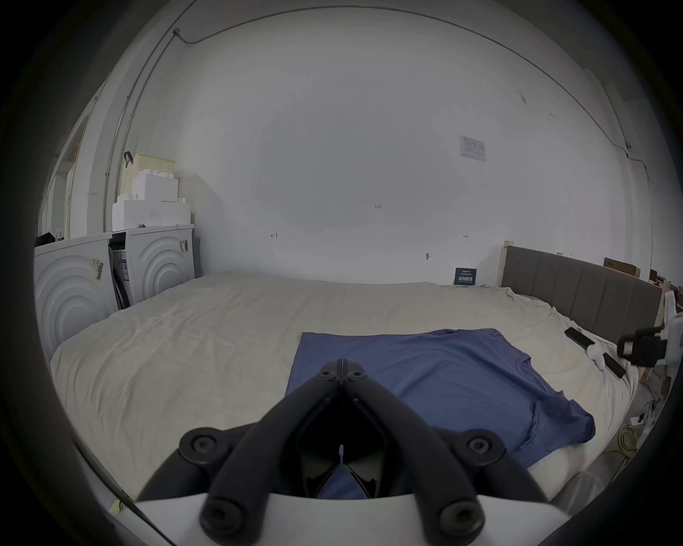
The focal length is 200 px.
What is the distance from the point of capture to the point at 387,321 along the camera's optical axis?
0.67m

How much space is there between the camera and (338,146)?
3.563ft

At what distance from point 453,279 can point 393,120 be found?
1.12 meters

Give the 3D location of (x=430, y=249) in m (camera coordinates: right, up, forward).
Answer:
(0.559, 0.152, 1.194)

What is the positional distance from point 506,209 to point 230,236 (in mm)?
1970

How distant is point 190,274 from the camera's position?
1.11m

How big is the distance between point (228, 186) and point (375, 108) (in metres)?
1.11

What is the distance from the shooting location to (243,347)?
46.1 centimetres

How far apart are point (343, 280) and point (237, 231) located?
0.78 metres

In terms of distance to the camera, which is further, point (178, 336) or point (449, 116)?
point (449, 116)

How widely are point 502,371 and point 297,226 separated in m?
1.21

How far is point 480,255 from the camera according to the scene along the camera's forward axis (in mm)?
1179

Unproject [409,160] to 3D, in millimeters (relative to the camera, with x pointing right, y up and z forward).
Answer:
(417, 701, 1082)

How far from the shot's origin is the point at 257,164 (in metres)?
1.12

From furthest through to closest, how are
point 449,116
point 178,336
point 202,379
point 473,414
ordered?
point 449,116 > point 178,336 > point 202,379 > point 473,414

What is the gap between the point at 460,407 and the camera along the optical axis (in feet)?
0.95

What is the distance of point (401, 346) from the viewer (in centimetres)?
50.4

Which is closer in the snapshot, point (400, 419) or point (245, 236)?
point (400, 419)

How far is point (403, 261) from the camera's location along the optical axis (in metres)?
1.22

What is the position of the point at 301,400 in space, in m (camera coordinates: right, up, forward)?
(-0.016, -0.051, 0.070)

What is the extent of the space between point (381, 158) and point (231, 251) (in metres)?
1.16

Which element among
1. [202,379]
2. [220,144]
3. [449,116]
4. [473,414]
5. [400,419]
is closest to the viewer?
[400,419]
